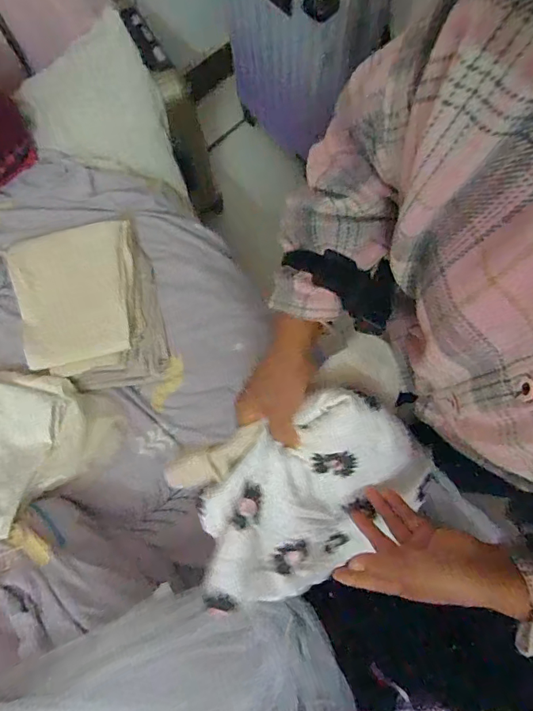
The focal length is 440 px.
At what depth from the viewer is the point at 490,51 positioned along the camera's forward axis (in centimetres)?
20.6

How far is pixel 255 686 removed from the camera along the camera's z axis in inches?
22.20

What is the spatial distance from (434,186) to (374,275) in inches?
6.61

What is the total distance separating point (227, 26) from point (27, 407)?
136.4 cm

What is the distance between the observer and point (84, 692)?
0.550 meters

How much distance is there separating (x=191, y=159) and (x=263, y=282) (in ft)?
2.614

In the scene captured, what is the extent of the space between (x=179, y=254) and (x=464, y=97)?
0.760 metres

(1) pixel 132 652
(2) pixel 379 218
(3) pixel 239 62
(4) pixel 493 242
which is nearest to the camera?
(4) pixel 493 242

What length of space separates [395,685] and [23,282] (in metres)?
0.950

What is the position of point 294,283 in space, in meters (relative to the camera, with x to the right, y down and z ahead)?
(0.026, -0.066, 0.406)

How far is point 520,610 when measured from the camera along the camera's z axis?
372 mm

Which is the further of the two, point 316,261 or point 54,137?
point 54,137

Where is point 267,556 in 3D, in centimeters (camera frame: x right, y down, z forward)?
(0.1, 21.7, 47.7)

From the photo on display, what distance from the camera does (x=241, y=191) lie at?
1.582 metres

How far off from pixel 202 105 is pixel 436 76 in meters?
1.481

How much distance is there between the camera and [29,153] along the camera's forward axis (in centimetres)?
97.9

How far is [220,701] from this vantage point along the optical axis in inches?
21.31

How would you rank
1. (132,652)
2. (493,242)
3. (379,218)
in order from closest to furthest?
(493,242) → (379,218) → (132,652)

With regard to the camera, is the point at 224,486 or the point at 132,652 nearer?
the point at 224,486

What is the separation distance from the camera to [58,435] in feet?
2.661

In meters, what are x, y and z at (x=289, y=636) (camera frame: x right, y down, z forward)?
(0.032, 0.387, 0.608)

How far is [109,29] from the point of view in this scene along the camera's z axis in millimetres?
920
